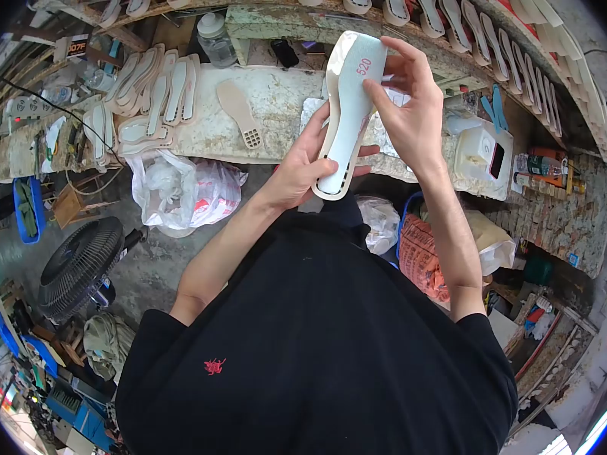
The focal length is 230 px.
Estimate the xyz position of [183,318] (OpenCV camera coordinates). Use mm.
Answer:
(-176, 134, 292)

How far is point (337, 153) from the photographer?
0.962 ft

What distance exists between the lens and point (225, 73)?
22.71 inches

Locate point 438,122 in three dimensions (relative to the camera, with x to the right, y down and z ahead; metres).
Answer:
(0.145, -0.114, 0.203)

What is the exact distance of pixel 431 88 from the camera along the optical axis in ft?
0.588

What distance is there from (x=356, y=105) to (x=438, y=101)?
0.341 feet

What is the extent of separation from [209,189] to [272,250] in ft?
2.348

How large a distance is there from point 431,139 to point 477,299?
0.882 ft

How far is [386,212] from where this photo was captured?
139.4 centimetres

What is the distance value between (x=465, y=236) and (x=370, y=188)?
122.4 cm

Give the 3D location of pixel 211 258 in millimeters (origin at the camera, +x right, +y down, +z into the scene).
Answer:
(-144, 48, 345)

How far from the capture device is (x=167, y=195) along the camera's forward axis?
729 mm

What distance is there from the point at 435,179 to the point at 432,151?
3.6 cm

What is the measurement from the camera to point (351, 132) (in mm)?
280

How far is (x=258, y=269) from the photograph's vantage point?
30.2cm

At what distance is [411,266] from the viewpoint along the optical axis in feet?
4.221

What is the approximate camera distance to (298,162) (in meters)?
0.288

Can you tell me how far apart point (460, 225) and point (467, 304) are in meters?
0.134
